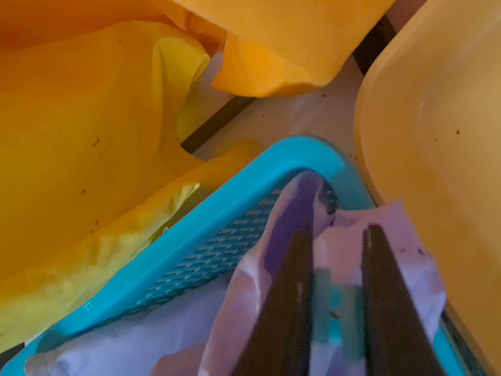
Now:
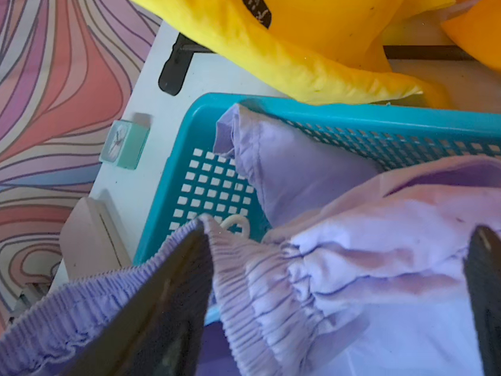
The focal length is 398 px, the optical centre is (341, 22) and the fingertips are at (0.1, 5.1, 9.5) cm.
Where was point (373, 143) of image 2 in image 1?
[197, 268]
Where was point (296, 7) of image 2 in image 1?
out of view
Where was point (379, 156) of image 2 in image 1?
[219, 268]
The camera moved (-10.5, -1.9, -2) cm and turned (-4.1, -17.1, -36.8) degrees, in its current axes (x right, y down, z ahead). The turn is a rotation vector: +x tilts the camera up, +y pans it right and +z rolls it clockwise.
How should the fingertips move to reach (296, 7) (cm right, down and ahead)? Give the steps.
In image 1: out of view, so can't triangulate
Depth ≈ 22.2 cm
Right of the camera = (x − centre x) × depth / focal length = (296 − 341) × 22.2 / 398 = -2.5 cm
Down from the camera = (y − centre y) × depth / focal length = (7 − 22) × 22.2 / 398 = -0.8 cm
From the fingertips = (right, down, depth) − fingertips = (-2.5, -0.8, 22.2) − (0.1, 5.1, 9.5) = (-2.6, -5.9, 12.7) cm
Would the fingertips close on that exact spot? no
